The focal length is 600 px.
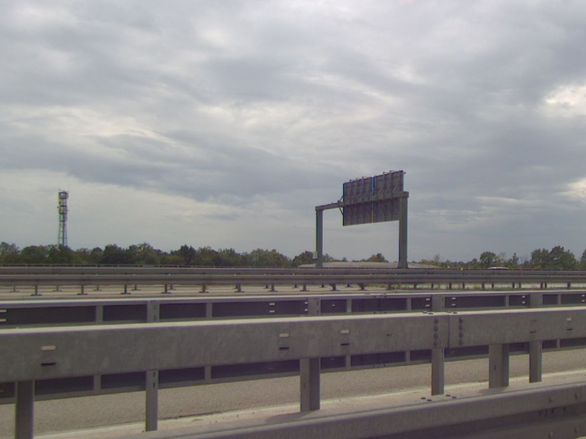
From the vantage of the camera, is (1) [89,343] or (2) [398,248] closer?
(1) [89,343]

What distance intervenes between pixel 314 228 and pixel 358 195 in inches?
350

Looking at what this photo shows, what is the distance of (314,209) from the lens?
6233 cm

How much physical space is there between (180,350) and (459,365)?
413 cm

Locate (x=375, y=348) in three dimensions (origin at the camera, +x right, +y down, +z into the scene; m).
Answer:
(0.42, 0.62, 2.96)

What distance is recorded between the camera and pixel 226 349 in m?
9.22

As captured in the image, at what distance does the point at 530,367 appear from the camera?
236 inches

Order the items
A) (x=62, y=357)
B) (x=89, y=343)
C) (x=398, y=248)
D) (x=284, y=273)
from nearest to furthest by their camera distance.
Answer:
(x=62, y=357), (x=89, y=343), (x=284, y=273), (x=398, y=248)

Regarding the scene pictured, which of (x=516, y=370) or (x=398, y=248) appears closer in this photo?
(x=516, y=370)

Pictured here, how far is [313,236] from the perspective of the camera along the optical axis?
62213 millimetres

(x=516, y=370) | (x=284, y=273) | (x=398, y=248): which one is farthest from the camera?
(x=398, y=248)

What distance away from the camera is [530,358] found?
19.9 ft

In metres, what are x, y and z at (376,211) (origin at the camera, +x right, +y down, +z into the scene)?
(7.60, -0.74, 53.37)

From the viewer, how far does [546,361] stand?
331 inches

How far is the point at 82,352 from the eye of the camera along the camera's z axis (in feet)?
28.7

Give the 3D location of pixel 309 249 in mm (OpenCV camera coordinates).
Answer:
(1862, 2981, 61962)

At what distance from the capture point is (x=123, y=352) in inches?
349

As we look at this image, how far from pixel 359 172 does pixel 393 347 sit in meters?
53.3

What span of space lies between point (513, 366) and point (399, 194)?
41.9m

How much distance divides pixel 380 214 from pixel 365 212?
2.22 metres

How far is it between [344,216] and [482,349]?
5481cm

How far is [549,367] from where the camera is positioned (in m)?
7.92

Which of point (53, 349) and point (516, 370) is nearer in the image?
point (516, 370)
